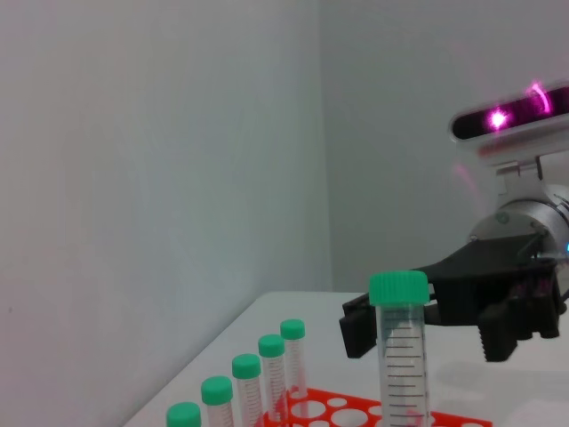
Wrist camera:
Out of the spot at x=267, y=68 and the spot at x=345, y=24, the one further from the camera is the spot at x=345, y=24.
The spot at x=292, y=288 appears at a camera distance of nine hundred eighteen millimetres.
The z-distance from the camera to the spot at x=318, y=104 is one thousand forty-eight millimetres.
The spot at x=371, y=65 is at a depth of one thousand six millimetres.
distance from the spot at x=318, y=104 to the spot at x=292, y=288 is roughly three hundred sixty-eight millimetres
